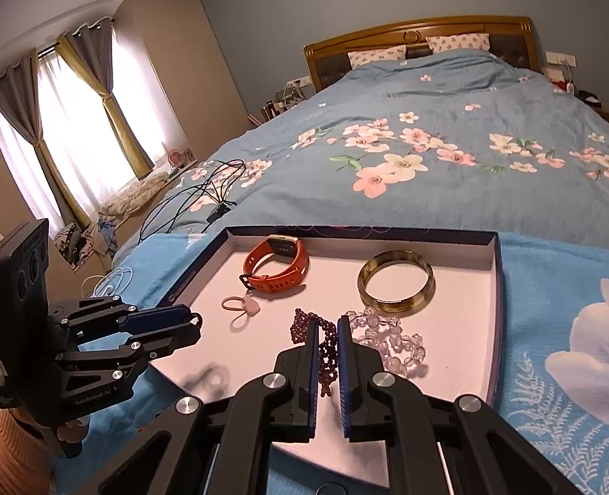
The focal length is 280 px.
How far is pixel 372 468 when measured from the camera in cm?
11.7

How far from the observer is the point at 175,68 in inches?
77.30

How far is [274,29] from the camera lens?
1.943 meters

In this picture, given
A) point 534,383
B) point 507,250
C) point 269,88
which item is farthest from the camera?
point 269,88

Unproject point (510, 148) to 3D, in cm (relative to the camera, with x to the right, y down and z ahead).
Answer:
(48.3, -24.4, 50.2)

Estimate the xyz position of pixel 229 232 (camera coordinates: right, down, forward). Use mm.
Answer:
(-94, -18, 340)

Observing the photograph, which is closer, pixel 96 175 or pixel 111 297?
pixel 111 297

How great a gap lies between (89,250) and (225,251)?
195.4cm

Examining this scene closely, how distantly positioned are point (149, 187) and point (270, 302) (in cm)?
223.7

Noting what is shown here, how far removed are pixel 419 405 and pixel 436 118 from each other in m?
0.854

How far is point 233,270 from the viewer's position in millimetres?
314

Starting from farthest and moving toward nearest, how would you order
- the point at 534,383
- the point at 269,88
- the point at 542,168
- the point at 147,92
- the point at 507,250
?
the point at 269,88, the point at 147,92, the point at 542,168, the point at 507,250, the point at 534,383

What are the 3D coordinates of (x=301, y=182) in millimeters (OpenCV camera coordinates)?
(-8, -129, 545)

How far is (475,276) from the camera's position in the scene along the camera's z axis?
19.0 centimetres

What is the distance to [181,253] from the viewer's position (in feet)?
1.286

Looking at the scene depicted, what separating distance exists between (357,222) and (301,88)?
7.569 feet

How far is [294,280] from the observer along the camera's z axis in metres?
0.251

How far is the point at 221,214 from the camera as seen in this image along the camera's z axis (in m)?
0.692

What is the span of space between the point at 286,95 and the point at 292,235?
8.157ft

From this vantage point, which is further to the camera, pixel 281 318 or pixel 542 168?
pixel 542 168

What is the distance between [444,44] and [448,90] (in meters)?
0.704

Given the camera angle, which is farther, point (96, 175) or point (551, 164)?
point (96, 175)

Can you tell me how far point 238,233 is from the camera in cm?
33.4
